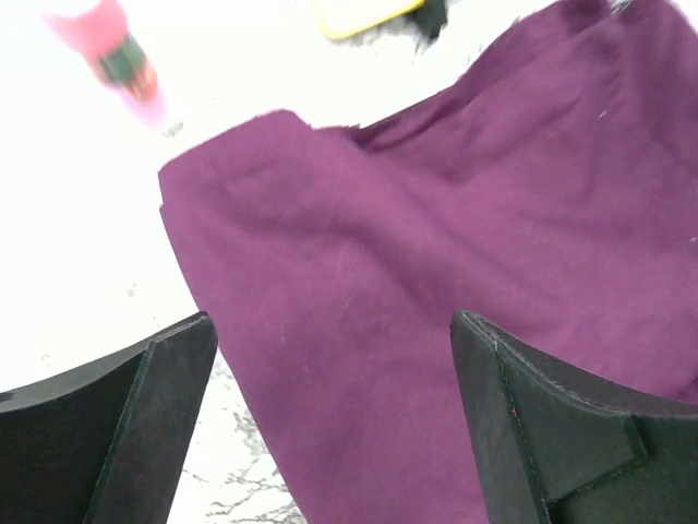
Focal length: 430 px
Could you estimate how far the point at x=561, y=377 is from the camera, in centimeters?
Approx. 8.6 centimeters
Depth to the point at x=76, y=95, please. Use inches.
Approx. 12.7 inches
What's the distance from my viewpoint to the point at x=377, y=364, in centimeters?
Approx. 23.1 centimeters
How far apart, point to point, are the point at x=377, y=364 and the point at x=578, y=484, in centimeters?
Approx. 16.5 centimeters
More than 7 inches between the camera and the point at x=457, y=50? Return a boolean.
True
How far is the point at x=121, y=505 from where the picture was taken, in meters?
Approx. 0.088 meters
